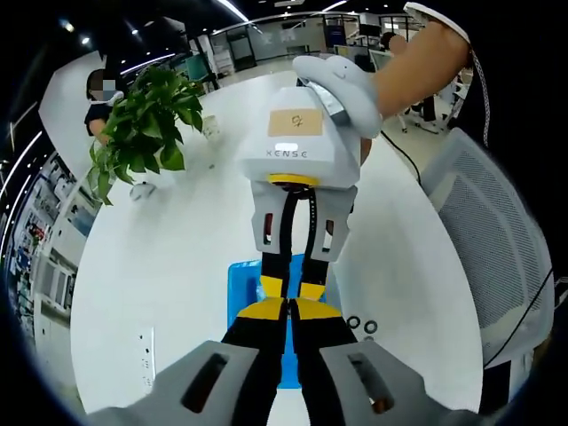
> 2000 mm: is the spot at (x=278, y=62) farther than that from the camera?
yes
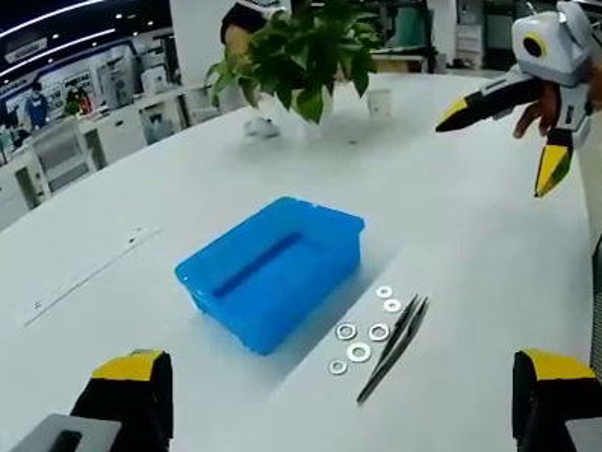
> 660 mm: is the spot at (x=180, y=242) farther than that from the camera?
no
